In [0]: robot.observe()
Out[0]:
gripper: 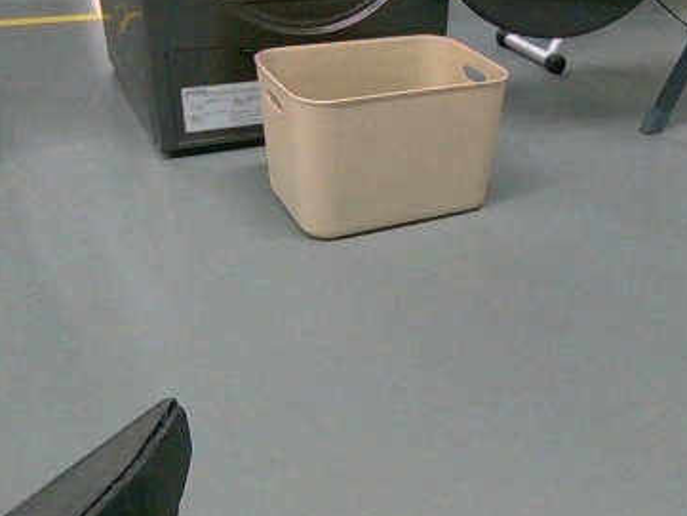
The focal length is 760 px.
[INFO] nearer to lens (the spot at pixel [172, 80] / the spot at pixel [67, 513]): the spot at pixel [67, 513]
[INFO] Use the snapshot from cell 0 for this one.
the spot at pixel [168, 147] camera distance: 4.7 ft
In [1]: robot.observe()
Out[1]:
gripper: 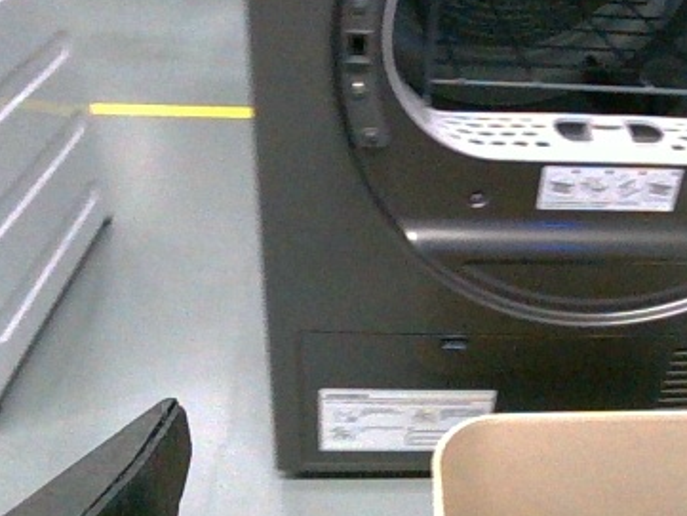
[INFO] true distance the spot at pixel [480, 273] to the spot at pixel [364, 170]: 0.4 ft
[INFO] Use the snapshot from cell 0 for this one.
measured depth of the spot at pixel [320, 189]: 3.9 ft
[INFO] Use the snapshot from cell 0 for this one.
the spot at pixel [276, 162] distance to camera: 4.1 ft
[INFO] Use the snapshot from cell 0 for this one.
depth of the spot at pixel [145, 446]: 0.3 ft
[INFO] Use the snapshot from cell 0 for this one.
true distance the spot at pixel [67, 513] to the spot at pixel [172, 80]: 4.5 ft
